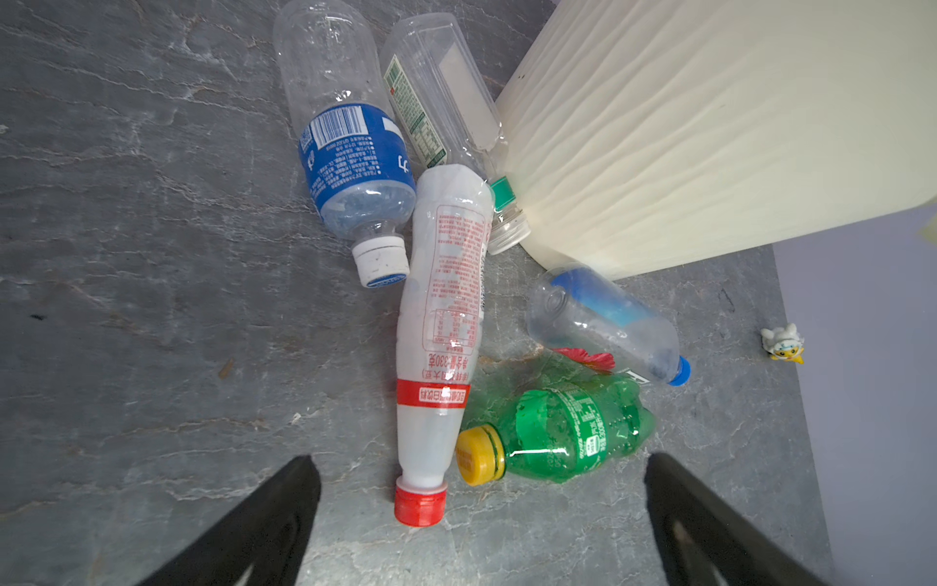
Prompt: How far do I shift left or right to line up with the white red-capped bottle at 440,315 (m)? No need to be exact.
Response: Should be 0.02 m to the left.

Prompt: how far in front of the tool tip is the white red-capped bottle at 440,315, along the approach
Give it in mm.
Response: Still 106 mm.

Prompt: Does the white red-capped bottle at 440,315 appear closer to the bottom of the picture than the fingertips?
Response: No.

